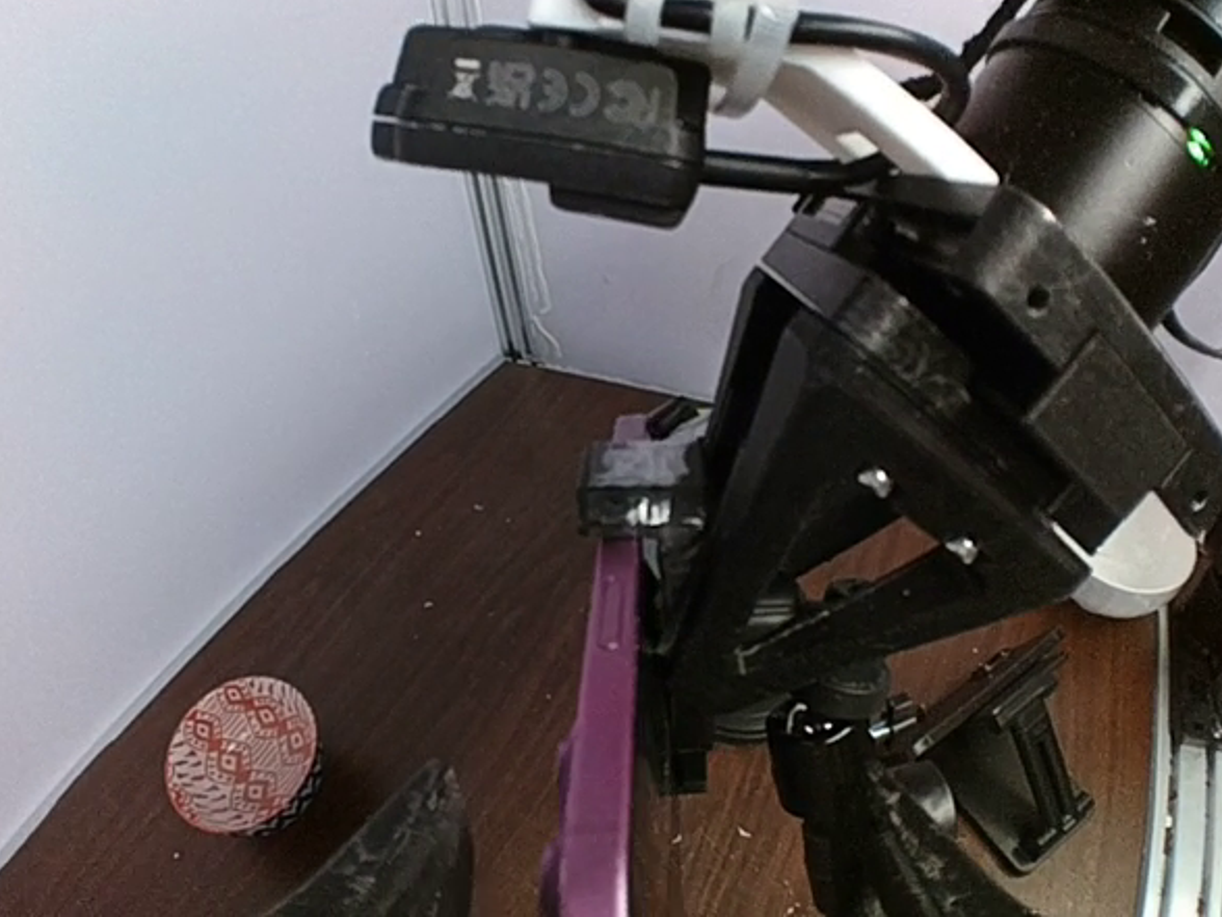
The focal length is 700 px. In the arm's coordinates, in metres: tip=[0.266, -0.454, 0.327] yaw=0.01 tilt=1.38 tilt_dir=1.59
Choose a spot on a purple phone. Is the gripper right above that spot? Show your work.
Purple phone: pixel (614, 855)
Going straight down, the gripper lands at: (651, 802)
Error right in the image ≈ -0.002 m
Error up in the image ≈ -0.017 m
Image right, in the arm's axes = (cos(yaw), sin(yaw)) = (cos(0.01), sin(0.01)) = (1.000, 0.010)
Image up, in the arm's axes = (-sin(yaw), cos(yaw)) = (-0.010, 1.000)
Move = error right × image right + error up × image up = -0.002 × (1.000, 0.010) + (-0.017) × (-0.010, 1.000) = (-0.002, -0.017) m
Target = tip + move = (0.266, -0.454) + (-0.002, -0.017) = (0.264, -0.471) m
Distance to move = √((-0.002)² + (-0.017)²) = 0.017 m
Lined up (within 0.02 m)? 0.017 < 0.02, so yes
